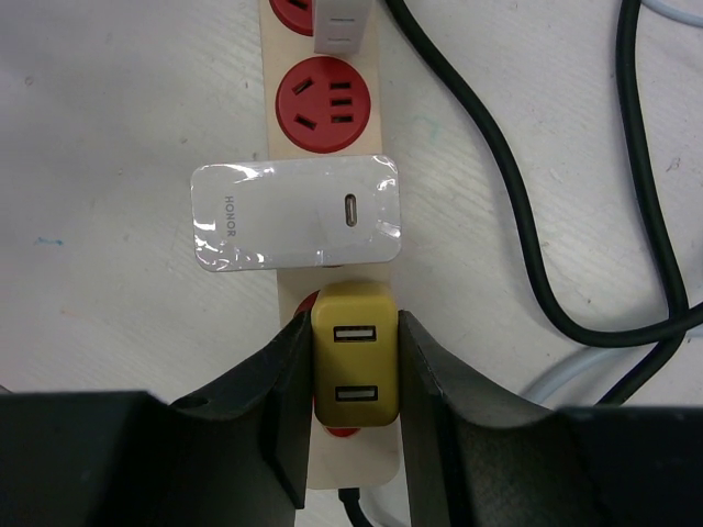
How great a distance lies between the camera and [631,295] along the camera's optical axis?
0.618 feet

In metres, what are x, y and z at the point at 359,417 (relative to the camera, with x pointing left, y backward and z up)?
(0.000, -0.126, -0.043)

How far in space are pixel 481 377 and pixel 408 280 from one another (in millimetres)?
109

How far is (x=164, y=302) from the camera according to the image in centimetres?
21.2

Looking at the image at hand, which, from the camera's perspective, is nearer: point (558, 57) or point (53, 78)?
point (558, 57)

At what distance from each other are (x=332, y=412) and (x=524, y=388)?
110mm

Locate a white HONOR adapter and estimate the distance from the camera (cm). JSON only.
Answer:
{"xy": [296, 213], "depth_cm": 11.1}

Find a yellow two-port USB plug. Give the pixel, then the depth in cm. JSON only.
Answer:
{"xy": [354, 371], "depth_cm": 12.5}

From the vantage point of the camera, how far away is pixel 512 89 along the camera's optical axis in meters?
0.187

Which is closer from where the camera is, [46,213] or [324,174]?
[324,174]

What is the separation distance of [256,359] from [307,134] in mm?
96

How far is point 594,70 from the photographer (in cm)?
18.3

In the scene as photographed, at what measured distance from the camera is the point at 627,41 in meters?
0.175

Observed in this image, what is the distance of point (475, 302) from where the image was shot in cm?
19.6

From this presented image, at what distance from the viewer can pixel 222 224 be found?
0.366ft

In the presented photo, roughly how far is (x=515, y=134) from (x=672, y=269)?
87 millimetres

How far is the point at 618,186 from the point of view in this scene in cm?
18.6

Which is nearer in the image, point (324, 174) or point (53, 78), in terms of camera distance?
point (324, 174)

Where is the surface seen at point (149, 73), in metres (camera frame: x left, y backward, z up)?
(0.100, -0.204, 0.094)
